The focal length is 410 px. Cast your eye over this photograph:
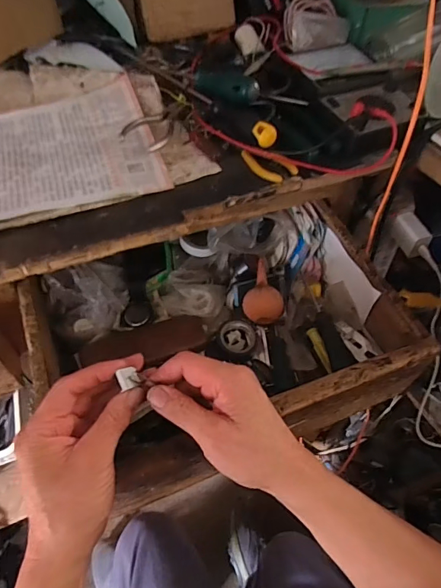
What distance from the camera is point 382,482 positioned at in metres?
0.91

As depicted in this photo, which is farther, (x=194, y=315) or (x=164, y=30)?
(x=164, y=30)

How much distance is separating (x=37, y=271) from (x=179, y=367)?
16.6 cm

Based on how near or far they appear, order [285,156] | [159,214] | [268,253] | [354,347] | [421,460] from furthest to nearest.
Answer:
[421,460] → [268,253] → [354,347] → [285,156] → [159,214]

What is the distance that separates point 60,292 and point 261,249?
0.27 metres

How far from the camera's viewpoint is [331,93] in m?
0.48

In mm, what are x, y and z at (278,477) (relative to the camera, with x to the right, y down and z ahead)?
(42, 133, 301)

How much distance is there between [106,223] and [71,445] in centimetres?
20.9

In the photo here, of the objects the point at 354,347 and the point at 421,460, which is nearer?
the point at 354,347

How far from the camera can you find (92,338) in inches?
19.45

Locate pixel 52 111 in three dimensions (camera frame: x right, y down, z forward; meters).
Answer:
(-0.210, -0.228, 0.519)

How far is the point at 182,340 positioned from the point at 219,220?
15.3 cm

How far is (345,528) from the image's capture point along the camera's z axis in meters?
0.30

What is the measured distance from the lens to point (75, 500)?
281mm

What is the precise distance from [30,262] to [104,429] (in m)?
0.17

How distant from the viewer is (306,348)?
20.59 inches

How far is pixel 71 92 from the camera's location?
1.760 feet

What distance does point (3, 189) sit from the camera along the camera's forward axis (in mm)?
429

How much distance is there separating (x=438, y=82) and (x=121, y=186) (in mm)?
387

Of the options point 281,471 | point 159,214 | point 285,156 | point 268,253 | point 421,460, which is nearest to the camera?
point 281,471

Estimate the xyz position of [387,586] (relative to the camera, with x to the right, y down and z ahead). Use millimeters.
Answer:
(117, 204, 290)

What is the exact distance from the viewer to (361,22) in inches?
21.99
